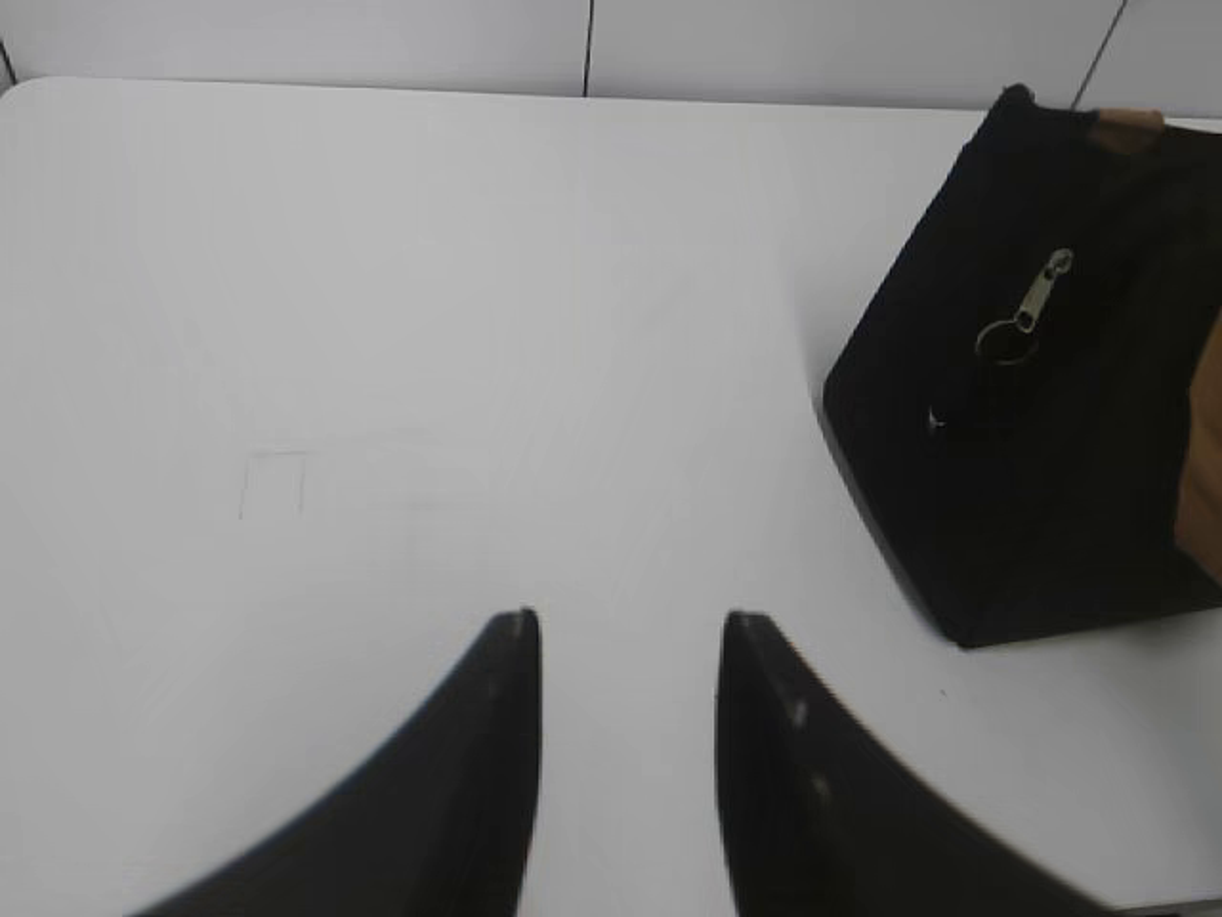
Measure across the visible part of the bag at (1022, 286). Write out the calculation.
Physical size ≈ 22.4 cm
Edges: (1022, 86), (1022, 639)
Size in pixels = 639 − 86 = 553 px
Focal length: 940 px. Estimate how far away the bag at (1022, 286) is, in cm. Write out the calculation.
Distance from the camera = focal length × physical size / size in pixels = 940 × 22.4 / 553 = 38.1 cm
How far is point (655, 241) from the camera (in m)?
0.598
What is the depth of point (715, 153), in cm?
67.5
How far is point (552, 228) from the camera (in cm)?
59.9
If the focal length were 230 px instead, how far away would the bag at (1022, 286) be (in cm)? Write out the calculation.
Distance from the camera = focal length × physical size / size in pixels = 230 × 22.4 / 553 = 9.3 cm
